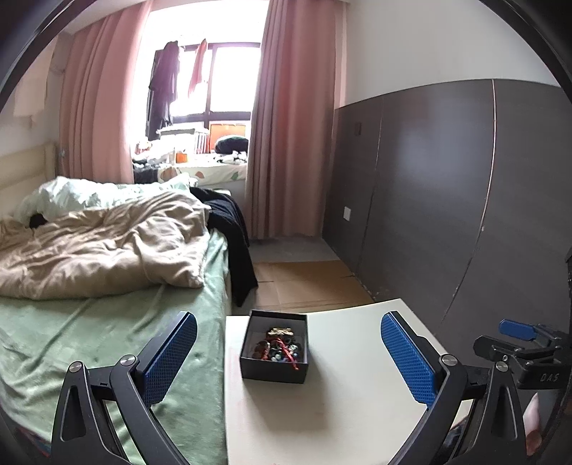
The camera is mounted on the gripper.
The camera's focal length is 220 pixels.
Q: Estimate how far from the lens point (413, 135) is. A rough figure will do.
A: Around 81 centimetres.
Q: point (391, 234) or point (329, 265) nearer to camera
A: Point (391, 234) is nearer.
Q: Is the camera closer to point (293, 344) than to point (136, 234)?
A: yes
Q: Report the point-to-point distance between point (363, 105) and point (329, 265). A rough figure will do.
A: Close to 117 centimetres.
